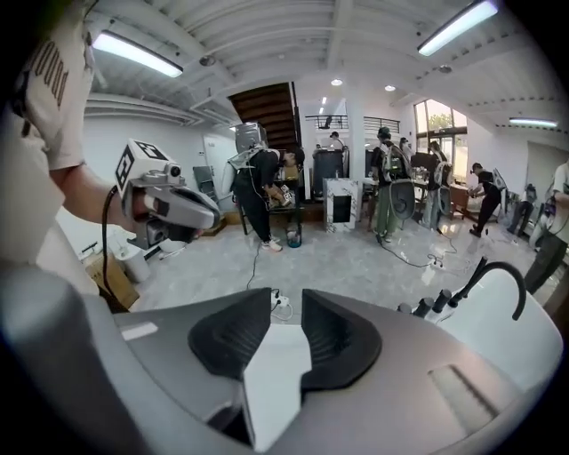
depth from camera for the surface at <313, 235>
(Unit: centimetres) ~207.7 centimetres
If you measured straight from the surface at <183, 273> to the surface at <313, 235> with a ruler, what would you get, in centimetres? ~192.9 centimetres
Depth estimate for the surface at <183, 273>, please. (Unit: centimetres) ~145.5 centimetres
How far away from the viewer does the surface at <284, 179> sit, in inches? ~82.7 inches
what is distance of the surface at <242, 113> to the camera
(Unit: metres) ~2.546 metres
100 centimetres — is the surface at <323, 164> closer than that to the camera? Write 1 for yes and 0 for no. 0
